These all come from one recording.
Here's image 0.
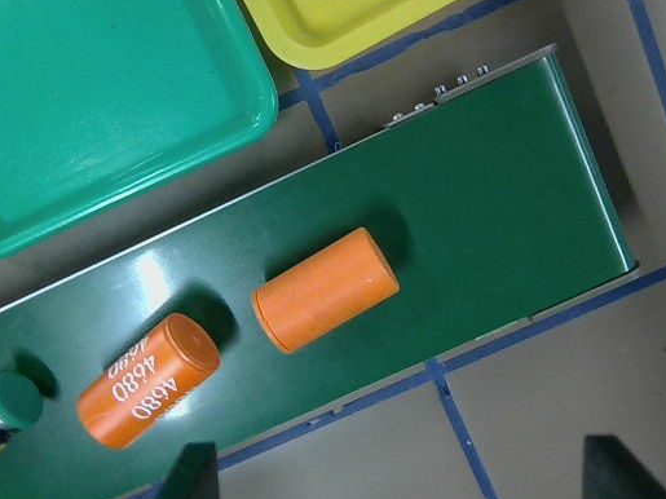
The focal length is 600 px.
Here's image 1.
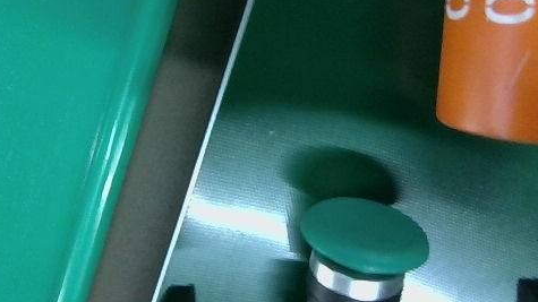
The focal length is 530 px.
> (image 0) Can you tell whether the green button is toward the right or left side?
left
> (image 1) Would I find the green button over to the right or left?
right
